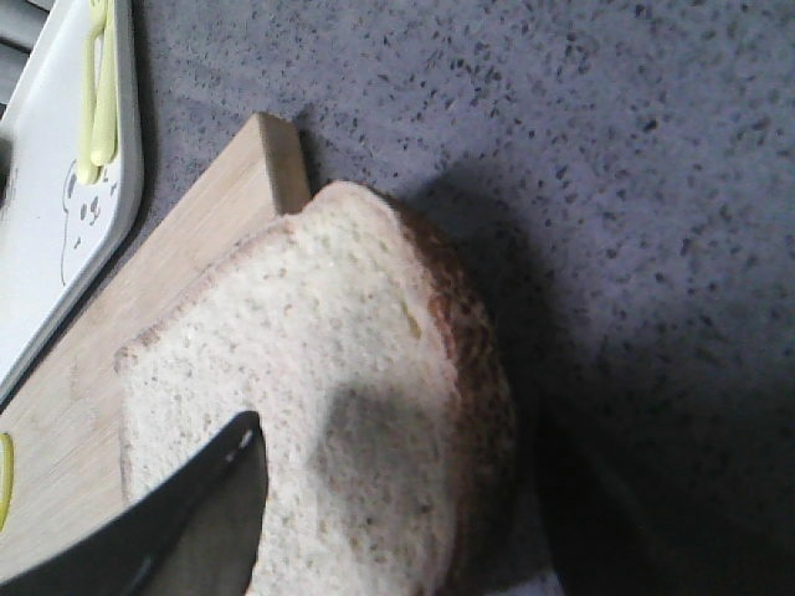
The fingertips lie closer to one of the wooden cutting board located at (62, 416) and the top bread slice: the top bread slice.
